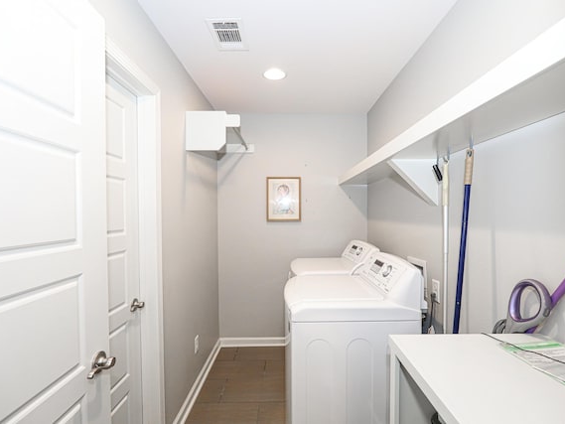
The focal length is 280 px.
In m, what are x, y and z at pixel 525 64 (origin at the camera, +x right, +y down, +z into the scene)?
(0.54, -0.33, 0.62)

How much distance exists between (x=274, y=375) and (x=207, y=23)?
2.65 m

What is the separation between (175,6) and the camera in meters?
1.44

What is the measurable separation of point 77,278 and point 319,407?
1252 mm

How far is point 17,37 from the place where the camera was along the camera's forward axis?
0.70 metres

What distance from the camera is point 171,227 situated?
6.06 ft

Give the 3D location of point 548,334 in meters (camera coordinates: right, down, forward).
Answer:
(0.90, 0.41, 0.94)

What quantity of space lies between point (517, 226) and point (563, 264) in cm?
20

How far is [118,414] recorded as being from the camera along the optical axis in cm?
144

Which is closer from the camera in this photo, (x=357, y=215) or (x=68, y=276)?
(x=68, y=276)

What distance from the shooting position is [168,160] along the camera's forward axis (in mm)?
1796

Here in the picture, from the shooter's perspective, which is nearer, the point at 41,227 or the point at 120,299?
the point at 41,227

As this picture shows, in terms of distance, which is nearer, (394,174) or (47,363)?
(47,363)

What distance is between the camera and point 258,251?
9.97 feet

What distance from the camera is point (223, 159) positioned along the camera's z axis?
9.90 feet

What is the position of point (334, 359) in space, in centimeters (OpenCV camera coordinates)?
(26, 75, 143)

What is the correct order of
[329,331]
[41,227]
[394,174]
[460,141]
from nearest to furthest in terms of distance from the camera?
1. [41,227]
2. [460,141]
3. [329,331]
4. [394,174]

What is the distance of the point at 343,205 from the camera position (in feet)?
9.94

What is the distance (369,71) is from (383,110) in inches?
19.0

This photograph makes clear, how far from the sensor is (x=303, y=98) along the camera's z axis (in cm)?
259

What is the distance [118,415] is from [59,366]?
0.85 m

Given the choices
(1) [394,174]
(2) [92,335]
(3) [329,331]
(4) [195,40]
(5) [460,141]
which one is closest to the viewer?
(2) [92,335]

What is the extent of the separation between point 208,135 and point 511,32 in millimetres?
1762
